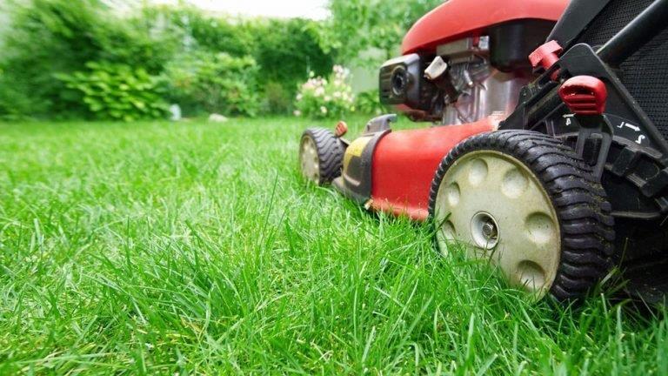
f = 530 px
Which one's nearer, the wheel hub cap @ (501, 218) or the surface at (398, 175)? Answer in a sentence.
The wheel hub cap @ (501, 218) is in front.
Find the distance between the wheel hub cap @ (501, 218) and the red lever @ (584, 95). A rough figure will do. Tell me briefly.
About 0.17 m, straight-line.
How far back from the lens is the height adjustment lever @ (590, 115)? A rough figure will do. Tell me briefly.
About 0.57 m.
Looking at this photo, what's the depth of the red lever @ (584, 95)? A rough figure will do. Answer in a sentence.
It's 0.55 m away.
